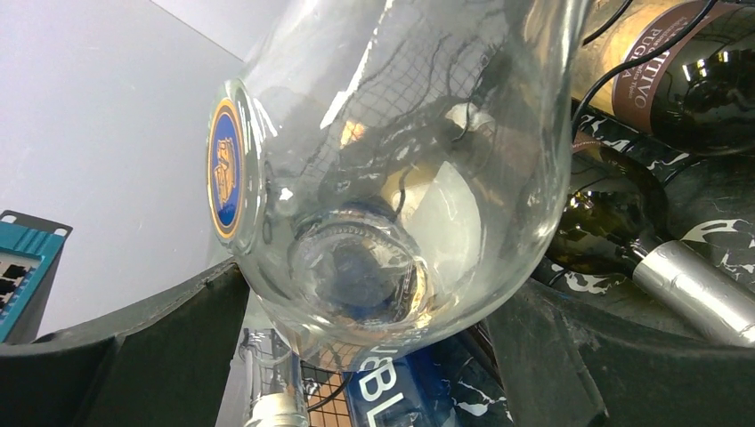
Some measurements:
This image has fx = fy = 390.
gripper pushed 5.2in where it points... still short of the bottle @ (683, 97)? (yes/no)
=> no
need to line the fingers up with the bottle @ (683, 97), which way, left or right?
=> right
